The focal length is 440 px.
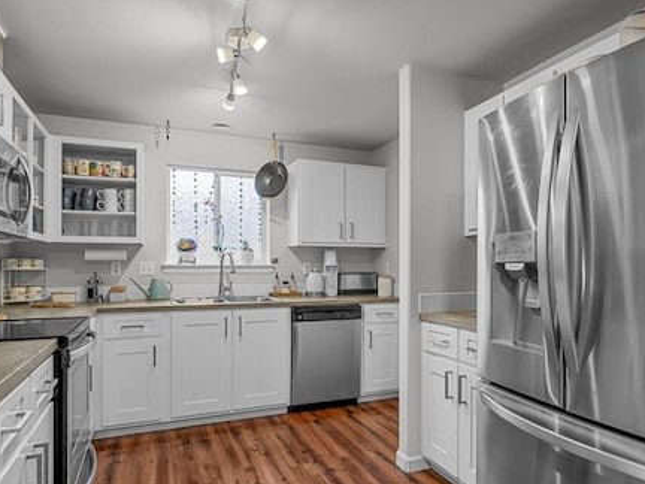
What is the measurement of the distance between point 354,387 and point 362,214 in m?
1.67

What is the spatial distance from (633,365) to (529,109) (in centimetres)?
91

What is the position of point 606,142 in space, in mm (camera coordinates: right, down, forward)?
(814, -280, 1250)

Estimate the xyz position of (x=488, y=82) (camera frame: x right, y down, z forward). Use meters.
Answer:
(1.11, -1.05, 2.96)

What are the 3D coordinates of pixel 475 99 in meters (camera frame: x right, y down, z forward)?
(1.01, -0.92, 2.91)

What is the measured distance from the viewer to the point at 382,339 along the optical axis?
12.6 ft

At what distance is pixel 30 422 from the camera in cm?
135

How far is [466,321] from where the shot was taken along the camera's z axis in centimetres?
216

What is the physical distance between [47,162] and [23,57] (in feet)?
2.78

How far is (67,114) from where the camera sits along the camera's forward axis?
373cm

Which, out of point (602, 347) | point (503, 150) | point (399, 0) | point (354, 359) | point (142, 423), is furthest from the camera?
point (354, 359)

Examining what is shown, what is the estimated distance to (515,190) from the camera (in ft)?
5.33

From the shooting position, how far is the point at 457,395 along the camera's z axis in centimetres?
222

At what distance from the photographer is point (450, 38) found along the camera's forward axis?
243 cm

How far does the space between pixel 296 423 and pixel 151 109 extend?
2714mm

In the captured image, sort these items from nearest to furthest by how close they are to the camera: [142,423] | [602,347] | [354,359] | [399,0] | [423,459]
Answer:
[602,347] → [399,0] → [423,459] → [142,423] → [354,359]

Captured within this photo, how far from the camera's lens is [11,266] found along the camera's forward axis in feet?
10.7

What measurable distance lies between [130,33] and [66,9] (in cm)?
31

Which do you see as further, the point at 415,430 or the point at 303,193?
the point at 303,193

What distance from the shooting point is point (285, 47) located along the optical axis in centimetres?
257

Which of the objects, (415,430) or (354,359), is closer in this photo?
(415,430)

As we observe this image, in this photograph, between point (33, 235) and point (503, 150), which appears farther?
point (33, 235)

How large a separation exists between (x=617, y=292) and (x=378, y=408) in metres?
2.78
